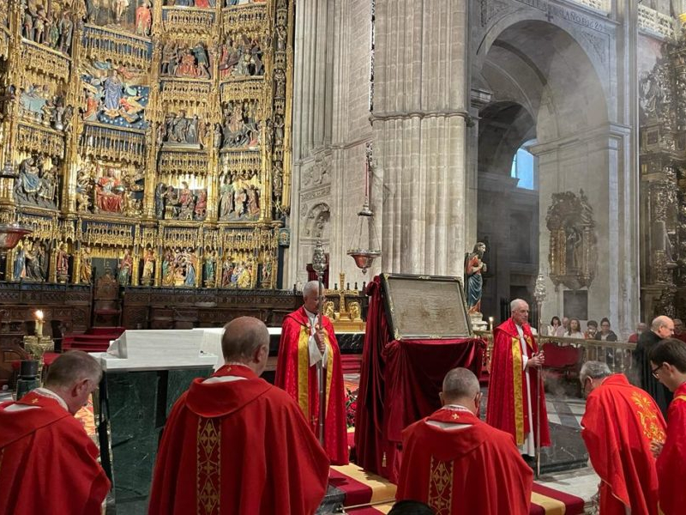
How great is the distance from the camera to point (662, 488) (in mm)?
3105

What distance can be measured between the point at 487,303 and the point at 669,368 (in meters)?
20.1

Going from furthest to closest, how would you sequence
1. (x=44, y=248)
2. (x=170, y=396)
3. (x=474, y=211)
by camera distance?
(x=44, y=248) → (x=474, y=211) → (x=170, y=396)

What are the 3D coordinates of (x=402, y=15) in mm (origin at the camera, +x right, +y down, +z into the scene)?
(1347, -5456, 13914)

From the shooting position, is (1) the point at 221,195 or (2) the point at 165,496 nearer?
(2) the point at 165,496

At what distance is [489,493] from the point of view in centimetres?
280

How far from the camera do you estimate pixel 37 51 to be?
56.4 feet

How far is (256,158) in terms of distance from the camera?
64.3 feet

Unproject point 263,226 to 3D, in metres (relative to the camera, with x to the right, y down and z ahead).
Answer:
(-2.49, -0.98, 19.31)

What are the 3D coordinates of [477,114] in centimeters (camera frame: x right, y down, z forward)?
(316, -336, 1451)

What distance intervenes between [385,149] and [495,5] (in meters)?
4.76

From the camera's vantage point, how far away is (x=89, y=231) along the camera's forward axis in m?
18.3

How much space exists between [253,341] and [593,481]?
4.35 m

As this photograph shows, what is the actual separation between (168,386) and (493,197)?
20100 mm

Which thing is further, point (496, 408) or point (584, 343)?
point (584, 343)

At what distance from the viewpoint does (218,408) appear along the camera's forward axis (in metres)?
2.62

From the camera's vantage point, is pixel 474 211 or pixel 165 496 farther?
pixel 474 211

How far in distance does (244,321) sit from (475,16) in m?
13.7

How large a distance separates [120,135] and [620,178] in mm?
14672

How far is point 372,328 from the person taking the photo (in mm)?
5383

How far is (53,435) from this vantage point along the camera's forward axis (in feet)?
8.19

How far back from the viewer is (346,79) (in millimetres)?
17125

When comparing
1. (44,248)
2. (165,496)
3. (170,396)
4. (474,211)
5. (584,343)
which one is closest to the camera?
(165,496)
